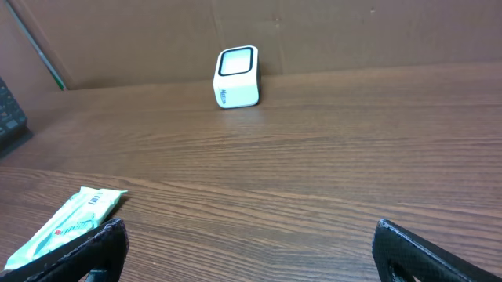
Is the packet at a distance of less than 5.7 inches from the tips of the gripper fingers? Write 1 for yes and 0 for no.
0
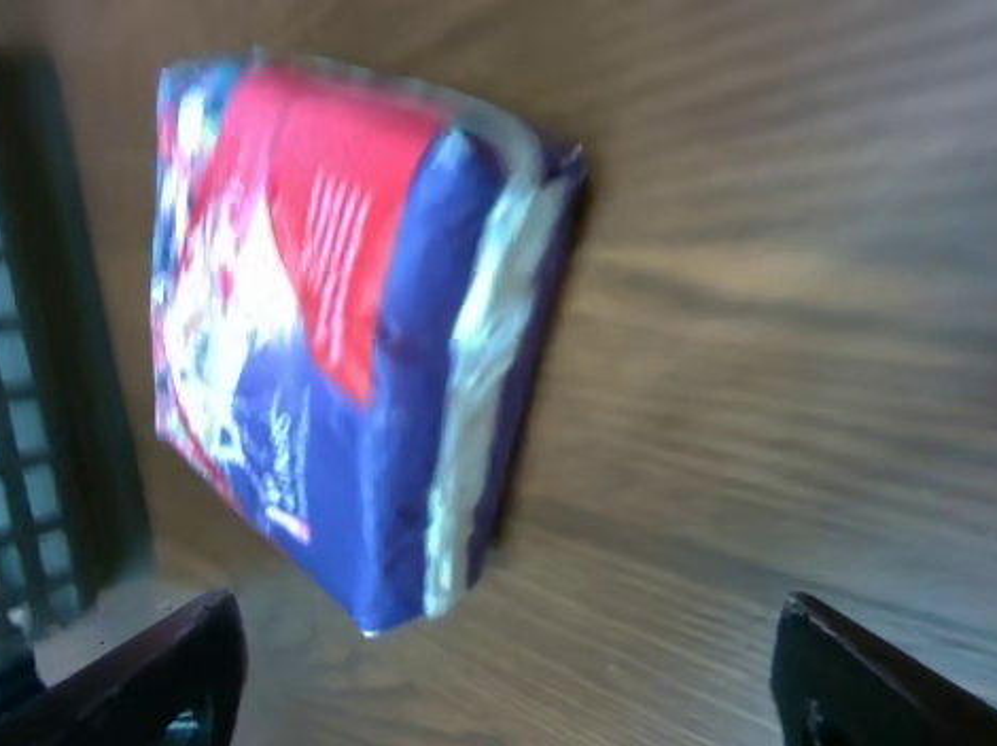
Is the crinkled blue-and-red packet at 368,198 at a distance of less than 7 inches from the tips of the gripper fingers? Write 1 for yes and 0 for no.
1
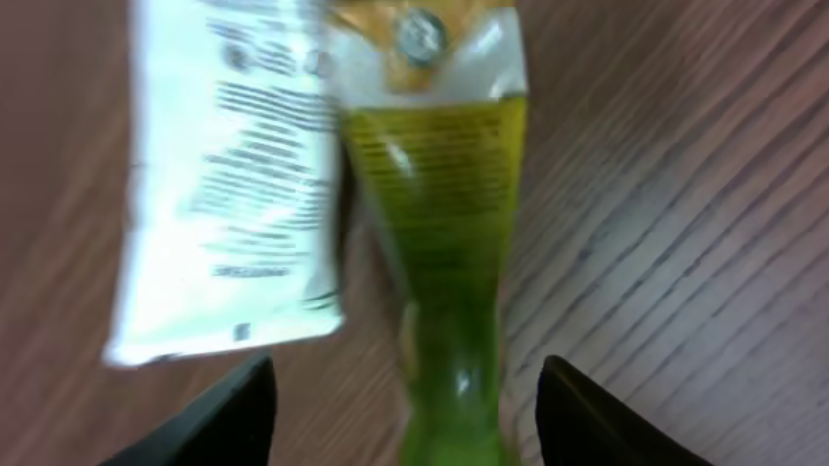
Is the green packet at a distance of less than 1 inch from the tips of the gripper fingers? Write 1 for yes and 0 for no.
0
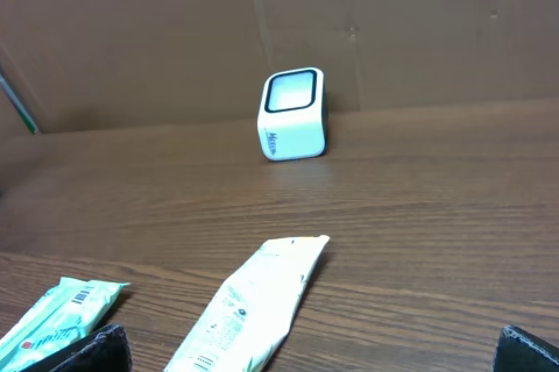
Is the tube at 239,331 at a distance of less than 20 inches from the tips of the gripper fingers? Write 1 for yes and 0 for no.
1
